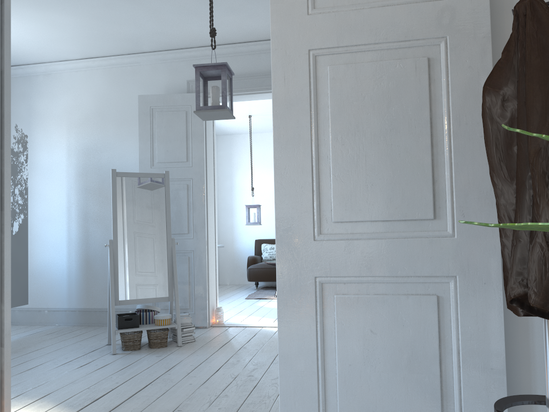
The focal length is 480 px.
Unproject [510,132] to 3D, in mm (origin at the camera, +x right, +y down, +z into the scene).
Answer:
(548, -190, 1104)

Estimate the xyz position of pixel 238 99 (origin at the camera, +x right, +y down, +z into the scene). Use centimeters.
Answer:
(-37, -119, 492)

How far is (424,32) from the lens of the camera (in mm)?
1444

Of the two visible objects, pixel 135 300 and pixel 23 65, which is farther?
pixel 23 65

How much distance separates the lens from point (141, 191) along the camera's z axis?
4099mm

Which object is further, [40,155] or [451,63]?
[40,155]

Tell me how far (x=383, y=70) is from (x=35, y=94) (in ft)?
16.0

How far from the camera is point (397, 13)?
146cm

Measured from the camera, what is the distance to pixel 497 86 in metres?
1.11

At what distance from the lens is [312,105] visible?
150 centimetres

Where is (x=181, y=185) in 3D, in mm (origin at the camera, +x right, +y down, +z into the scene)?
(-928, -288, 4742)

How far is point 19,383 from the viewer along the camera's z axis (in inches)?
119

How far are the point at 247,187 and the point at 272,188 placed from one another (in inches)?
18.1

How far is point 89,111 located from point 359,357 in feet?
15.0

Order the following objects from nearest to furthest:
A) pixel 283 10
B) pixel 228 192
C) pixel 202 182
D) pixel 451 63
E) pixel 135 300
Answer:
pixel 451 63 < pixel 283 10 < pixel 135 300 < pixel 202 182 < pixel 228 192

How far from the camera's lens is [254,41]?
15.3 ft

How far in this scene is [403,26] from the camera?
1.46 m

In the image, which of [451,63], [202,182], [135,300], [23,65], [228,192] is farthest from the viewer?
[228,192]

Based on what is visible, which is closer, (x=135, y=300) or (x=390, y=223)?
(x=390, y=223)

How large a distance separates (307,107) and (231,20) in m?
3.09

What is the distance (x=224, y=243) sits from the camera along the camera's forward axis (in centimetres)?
890

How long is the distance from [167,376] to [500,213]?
101 inches

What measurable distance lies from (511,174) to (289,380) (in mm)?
877
